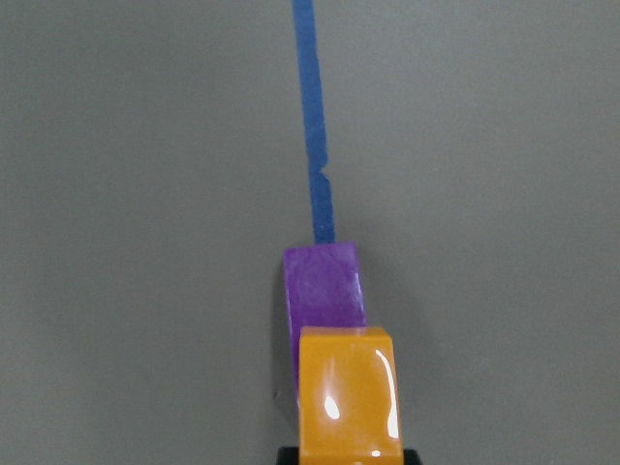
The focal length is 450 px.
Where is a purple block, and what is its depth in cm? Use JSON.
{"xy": [322, 273], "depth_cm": 19.1}
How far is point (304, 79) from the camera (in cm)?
21.3
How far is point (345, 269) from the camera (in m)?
0.191
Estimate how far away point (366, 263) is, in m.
0.209
